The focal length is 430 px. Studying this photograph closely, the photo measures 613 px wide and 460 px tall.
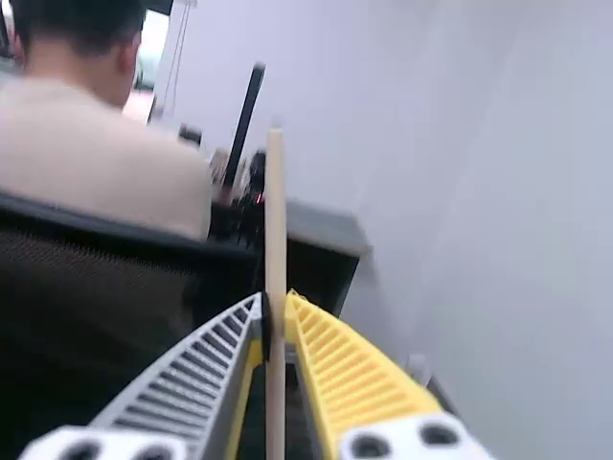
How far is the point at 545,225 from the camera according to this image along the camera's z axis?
3.850 feet

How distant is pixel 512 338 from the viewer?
46.71 inches

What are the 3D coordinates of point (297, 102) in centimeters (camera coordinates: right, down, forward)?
(0.5, -51.6, 184.2)

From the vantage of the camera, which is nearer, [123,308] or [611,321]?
[123,308]

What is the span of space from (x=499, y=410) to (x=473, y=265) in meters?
0.459

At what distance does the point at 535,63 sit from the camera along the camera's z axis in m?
1.385

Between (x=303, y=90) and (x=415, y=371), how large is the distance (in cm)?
120.2

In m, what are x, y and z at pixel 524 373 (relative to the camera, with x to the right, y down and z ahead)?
(0.582, 0.380, 1.116)

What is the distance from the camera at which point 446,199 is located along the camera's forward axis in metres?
1.702

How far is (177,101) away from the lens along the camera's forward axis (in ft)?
6.214

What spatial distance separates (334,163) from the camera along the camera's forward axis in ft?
6.145

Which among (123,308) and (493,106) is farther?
(493,106)

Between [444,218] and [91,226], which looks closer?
[91,226]

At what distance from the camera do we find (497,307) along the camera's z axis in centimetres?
128.2

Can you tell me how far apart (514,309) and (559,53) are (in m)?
0.761

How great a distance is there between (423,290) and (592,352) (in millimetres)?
814

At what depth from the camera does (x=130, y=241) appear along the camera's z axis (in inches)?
16.94
